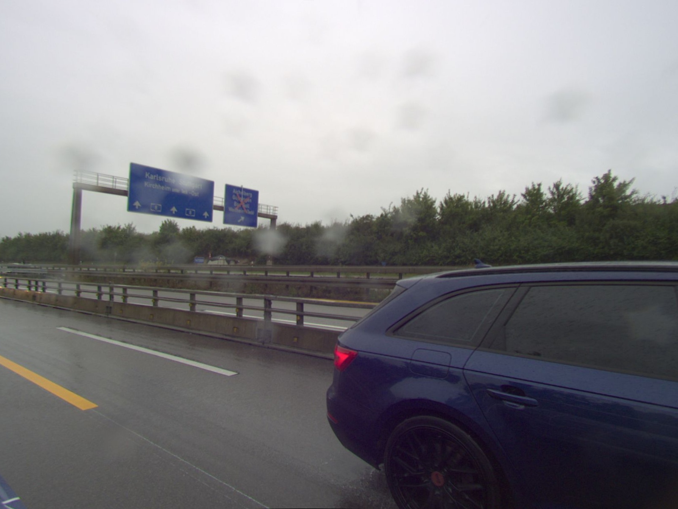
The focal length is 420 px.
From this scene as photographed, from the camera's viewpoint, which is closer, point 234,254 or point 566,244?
point 566,244

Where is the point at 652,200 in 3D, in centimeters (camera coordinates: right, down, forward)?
(2559, -431, 3641)

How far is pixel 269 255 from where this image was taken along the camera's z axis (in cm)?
5199

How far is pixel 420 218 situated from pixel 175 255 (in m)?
40.9

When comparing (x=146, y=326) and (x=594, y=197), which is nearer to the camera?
(x=146, y=326)

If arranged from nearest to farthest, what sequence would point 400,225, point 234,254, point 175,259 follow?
point 400,225
point 234,254
point 175,259

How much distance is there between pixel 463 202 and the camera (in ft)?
134

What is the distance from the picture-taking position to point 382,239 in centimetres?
4658

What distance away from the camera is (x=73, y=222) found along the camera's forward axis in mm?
33250

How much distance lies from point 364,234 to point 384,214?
124 inches

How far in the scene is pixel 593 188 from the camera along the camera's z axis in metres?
35.1

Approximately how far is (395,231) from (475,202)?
28.3 ft

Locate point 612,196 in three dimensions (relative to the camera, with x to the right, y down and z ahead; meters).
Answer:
(20.08, -4.19, 32.60)

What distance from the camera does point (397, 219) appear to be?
45636 mm

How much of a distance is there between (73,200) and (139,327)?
98.4 feet

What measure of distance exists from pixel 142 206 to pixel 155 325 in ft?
105

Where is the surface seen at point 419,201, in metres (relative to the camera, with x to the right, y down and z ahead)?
(8.09, -5.26, 43.74)

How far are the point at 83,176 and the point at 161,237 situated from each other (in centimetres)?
3750

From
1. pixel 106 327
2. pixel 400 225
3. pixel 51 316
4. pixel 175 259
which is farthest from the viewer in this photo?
pixel 175 259

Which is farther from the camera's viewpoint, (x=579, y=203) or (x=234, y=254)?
(x=234, y=254)

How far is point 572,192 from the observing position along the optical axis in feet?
120

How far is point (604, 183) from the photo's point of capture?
33.9m

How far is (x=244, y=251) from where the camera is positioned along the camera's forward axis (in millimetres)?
58066
